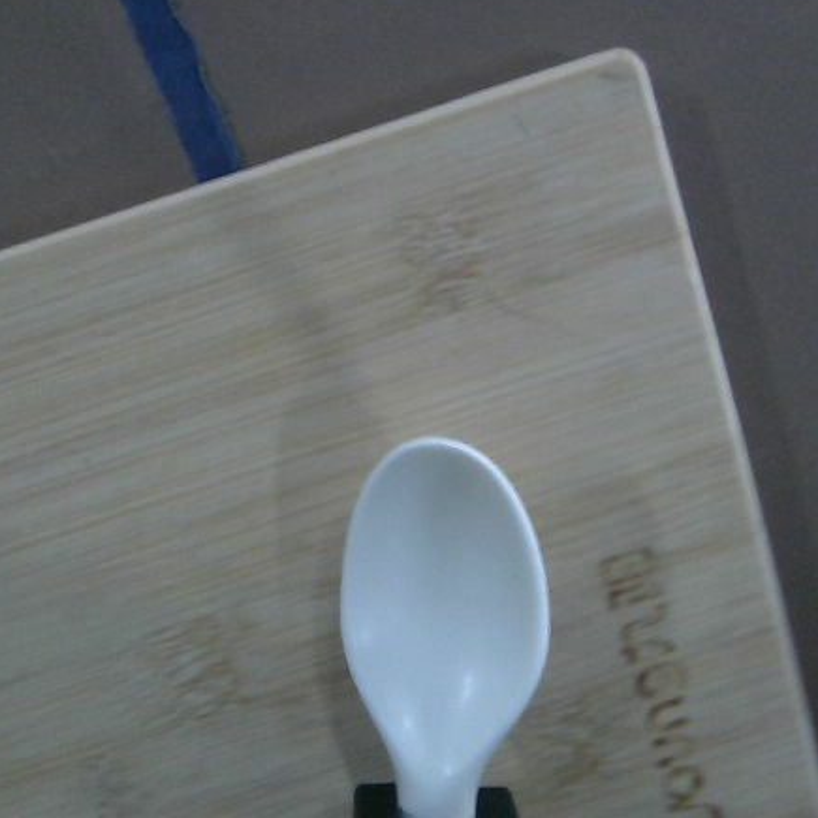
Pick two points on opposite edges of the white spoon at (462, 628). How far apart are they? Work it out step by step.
True size ≈ 3.4 cm
Opposite edges: (343, 628), (548, 628)
Size in the image = 548 − 343 = 205 px
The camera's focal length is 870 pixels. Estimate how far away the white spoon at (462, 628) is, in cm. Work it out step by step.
Depth = focal length × true size / size in the image = 870 × 3.4 / 205 = 14.4 cm
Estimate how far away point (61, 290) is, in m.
0.155
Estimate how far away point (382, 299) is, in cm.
15.6
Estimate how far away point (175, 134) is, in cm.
16.6
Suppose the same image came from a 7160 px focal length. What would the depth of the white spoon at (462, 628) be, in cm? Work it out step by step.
Depth = focal length × true size / size in the image = 7160 × 3.4 / 205 = 118.8 cm
